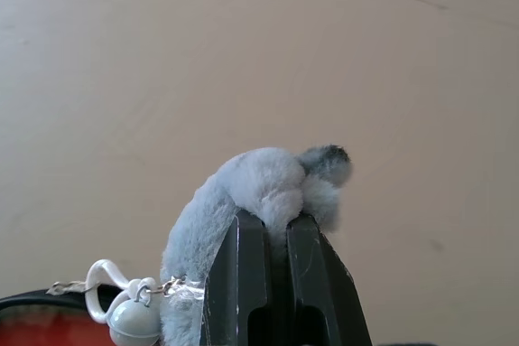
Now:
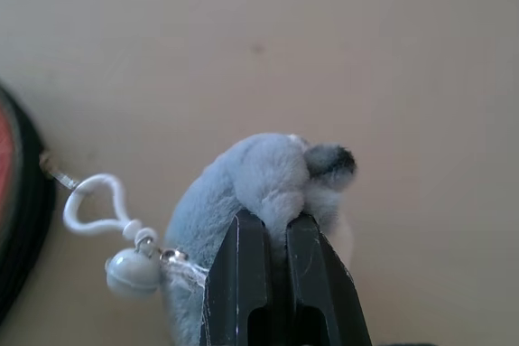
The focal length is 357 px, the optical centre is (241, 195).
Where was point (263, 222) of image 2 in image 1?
moved
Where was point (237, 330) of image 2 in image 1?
on the gripper
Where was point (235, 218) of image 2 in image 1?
moved
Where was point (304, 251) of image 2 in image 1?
on the gripper
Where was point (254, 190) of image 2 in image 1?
moved
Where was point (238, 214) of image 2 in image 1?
moved
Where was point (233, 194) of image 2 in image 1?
moved
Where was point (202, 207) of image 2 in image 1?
moved
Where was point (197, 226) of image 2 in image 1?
moved
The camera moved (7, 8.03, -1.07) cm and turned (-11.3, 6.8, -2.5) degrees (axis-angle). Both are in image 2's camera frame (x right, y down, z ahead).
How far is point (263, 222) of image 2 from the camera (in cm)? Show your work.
In image 1: it moved, so can't triangulate
Depth: about 10.8 cm
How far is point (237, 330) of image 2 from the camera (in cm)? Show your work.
In image 1: it moves with the camera, so can't triangulate
Depth: about 7.3 cm
